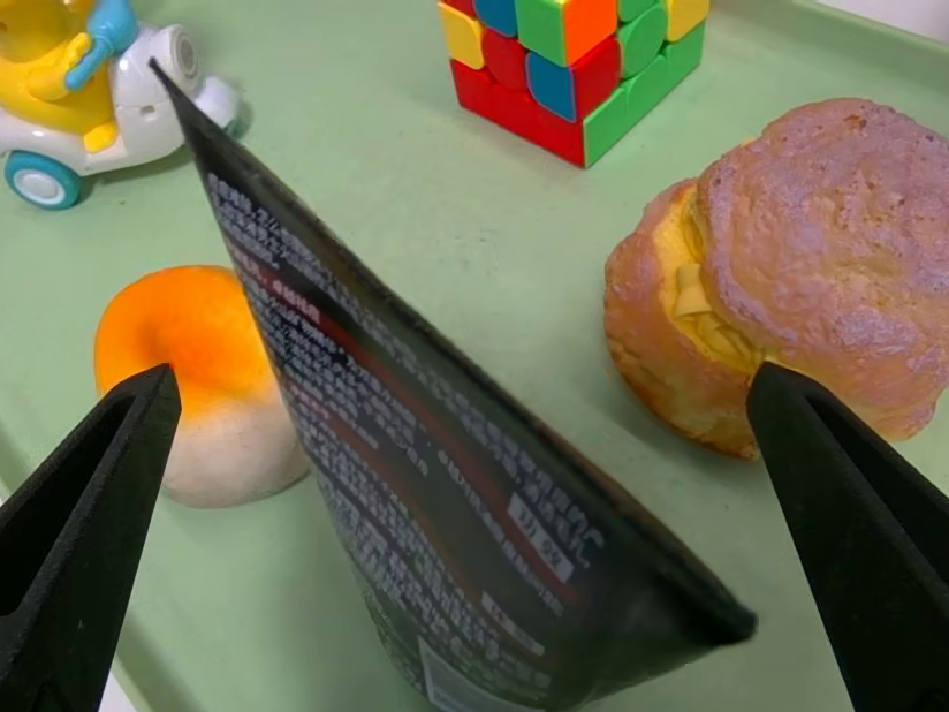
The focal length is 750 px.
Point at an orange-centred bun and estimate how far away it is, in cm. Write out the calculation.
Location: (177, 318)
Endpoints: (146, 277), (233, 505)
Span in the image = sqrt((233 - 146)**2 + (505 - 277)**2) = 244 px
Actual span ~ 6.1 cm
Distance from the camera = focal length * actual span / span in the image = 750 * 6.1 / 244 = 18.8 cm
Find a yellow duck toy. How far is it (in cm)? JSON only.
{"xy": [35, 44], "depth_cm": 22.8}
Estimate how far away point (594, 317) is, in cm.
20.2
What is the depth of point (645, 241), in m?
0.166
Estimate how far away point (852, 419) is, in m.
0.100
